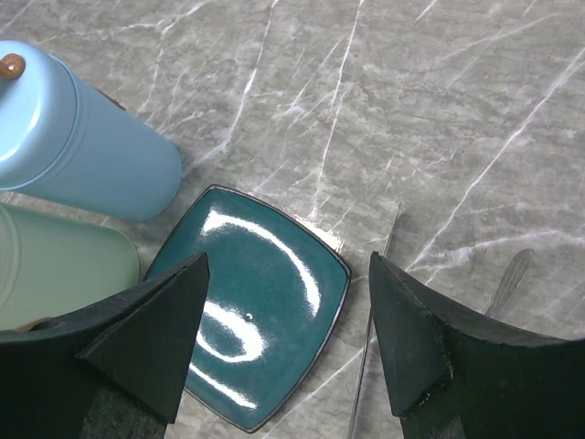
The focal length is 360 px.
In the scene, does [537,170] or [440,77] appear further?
[440,77]

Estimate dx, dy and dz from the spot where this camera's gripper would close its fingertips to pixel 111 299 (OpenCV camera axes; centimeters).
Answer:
(-4.5, 0.4, -5.3)

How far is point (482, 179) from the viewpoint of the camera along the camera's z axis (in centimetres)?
32.7

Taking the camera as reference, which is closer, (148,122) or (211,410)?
(211,410)

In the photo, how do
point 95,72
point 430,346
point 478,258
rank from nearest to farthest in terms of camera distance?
point 430,346 → point 478,258 → point 95,72

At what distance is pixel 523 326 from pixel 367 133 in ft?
0.72

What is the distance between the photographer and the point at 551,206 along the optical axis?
31.0 centimetres

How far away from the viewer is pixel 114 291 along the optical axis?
36.1 cm

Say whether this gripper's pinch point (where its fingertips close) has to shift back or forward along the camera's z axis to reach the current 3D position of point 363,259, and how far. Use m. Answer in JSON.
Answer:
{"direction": "forward", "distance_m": 0.188}

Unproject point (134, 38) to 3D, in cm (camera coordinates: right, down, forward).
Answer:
(-21.0, -22.7, 45.4)

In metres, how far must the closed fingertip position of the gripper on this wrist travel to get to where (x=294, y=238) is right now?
0.18

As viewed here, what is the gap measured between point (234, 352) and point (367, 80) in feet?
0.98

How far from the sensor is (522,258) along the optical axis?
30.7 centimetres

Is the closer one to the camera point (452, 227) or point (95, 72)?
point (452, 227)

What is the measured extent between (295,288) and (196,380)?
12.6cm

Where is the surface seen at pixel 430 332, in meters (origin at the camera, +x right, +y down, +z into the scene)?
(0.029, 0.025, 0.078)

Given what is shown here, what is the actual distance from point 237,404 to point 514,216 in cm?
29.6

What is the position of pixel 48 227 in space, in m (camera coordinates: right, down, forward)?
(-0.208, 0.008, 0.295)

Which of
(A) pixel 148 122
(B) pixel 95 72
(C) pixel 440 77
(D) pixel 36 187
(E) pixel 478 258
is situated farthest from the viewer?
(B) pixel 95 72

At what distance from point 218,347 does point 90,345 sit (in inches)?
11.17

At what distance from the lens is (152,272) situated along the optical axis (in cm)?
36.1

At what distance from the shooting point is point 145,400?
0.09 metres

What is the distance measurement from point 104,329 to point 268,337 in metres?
0.26

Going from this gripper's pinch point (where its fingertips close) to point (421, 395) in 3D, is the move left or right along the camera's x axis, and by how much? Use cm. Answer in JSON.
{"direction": "right", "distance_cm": 3.4}

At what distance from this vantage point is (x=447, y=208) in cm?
32.9

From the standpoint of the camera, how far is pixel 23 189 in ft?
0.87

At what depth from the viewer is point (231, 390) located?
0.32 meters
